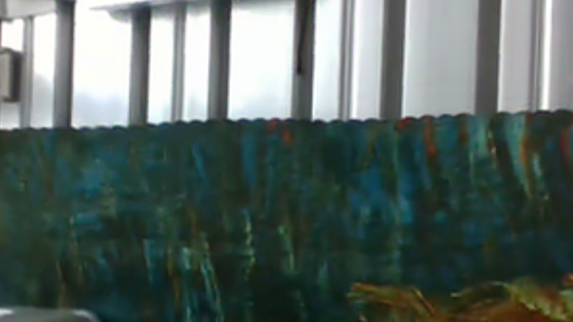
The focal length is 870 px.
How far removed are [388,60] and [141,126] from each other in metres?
0.120

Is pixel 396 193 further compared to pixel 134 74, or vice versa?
pixel 134 74

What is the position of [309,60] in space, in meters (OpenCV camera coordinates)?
(0.010, -0.046, 0.403)

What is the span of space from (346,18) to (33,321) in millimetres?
195

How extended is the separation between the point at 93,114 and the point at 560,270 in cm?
22.4

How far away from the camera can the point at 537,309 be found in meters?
0.380

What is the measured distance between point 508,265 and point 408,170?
0.058m

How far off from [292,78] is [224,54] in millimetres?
35

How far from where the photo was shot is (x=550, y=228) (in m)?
0.381

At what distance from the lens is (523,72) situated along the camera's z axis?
15.21 inches

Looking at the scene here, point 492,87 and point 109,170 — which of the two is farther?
point 109,170

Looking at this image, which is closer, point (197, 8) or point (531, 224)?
point (531, 224)

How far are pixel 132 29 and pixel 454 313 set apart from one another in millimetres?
199

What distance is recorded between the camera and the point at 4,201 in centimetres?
42.6

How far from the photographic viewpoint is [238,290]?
403 mm

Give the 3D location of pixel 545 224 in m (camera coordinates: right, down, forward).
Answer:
(0.109, 0.027, 0.381)

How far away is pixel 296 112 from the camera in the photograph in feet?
1.324

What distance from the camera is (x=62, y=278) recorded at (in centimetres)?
41.9

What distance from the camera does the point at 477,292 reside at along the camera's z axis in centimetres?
38.5

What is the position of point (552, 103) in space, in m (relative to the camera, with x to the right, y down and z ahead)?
(0.112, -0.024, 0.384)

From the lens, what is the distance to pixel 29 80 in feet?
1.406
